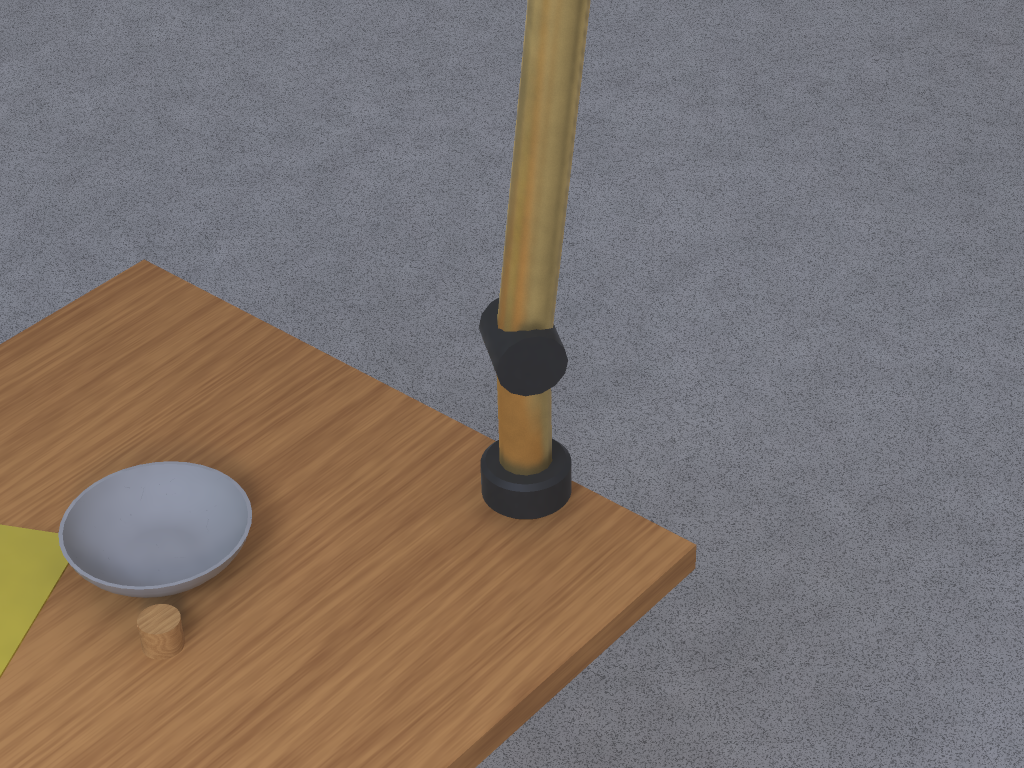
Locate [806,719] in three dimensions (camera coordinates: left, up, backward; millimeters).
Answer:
(-327, -373, -2267)

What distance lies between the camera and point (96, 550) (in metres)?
1.506

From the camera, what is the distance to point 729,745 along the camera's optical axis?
2.240 metres

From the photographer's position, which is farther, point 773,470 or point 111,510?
point 773,470

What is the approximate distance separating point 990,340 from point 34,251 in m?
1.399

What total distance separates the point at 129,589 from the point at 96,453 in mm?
204

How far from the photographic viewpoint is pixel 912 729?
2252 mm

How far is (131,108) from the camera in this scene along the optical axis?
3.378 metres

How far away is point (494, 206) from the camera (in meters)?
3.115

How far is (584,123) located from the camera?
3.305m

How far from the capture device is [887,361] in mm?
2783

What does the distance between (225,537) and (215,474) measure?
2.03 inches

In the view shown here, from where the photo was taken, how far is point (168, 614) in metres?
1.427

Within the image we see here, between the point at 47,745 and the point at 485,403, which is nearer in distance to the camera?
the point at 47,745

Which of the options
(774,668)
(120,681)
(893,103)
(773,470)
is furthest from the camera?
(893,103)

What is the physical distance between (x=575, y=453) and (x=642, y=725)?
479 mm

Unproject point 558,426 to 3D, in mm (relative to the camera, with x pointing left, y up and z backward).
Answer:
(-61, -56, -2688)

